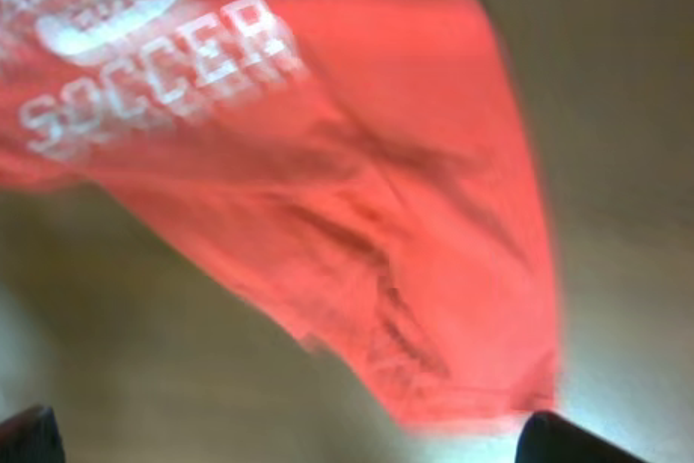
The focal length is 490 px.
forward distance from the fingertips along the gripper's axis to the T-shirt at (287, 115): 0.364 m
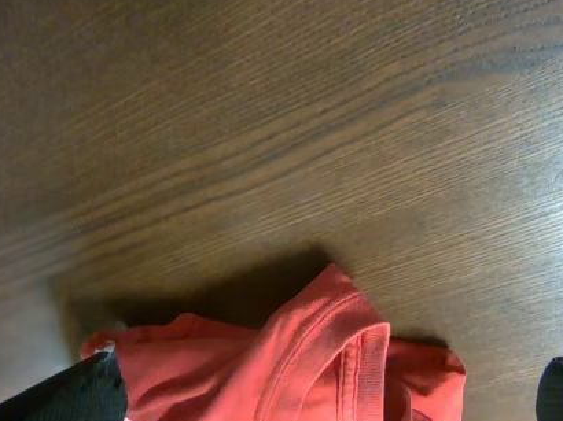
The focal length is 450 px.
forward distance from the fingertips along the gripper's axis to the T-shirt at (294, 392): 0.102 m
